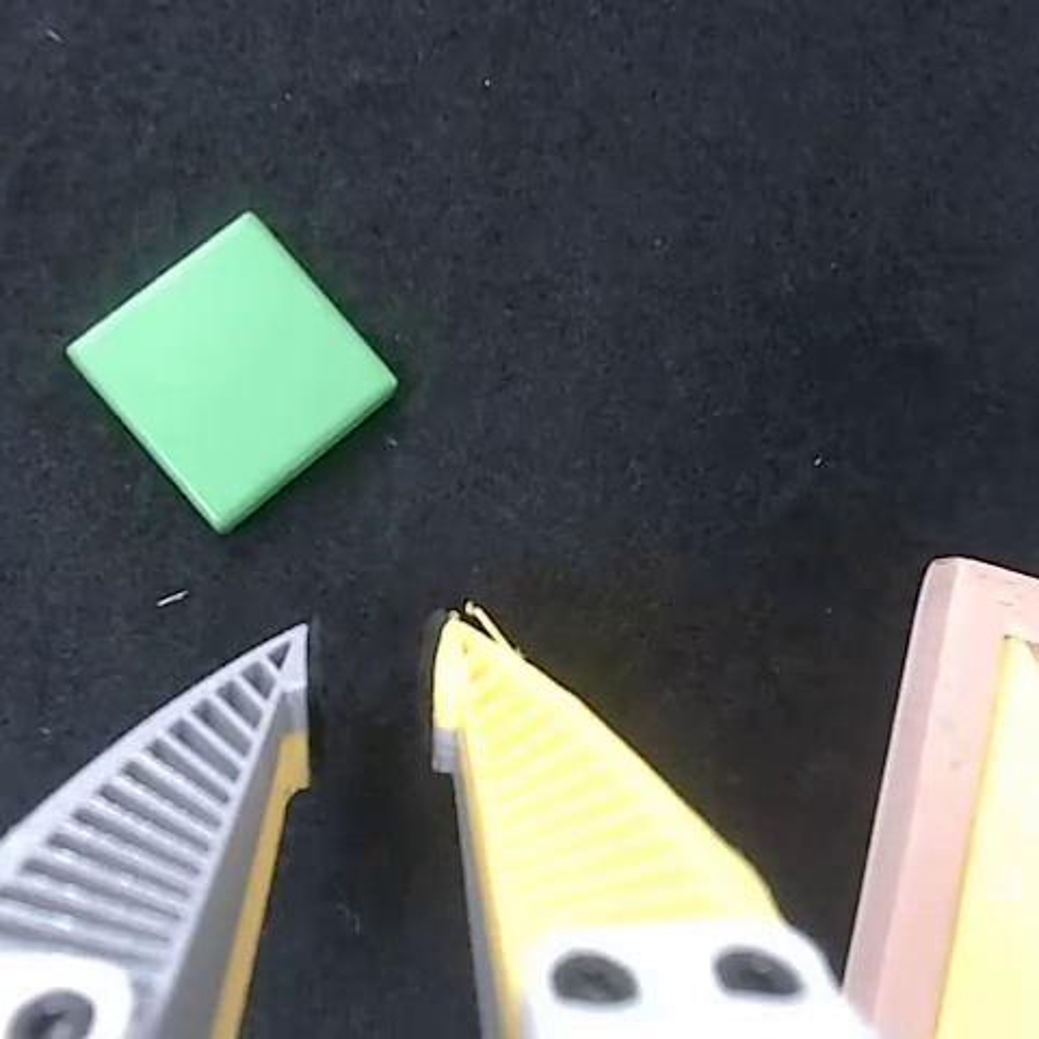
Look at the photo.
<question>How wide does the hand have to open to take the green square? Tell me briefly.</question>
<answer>I'd estimate 1.3 inches.</answer>
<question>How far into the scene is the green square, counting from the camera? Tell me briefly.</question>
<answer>It's about 5.5 inches away.</answer>
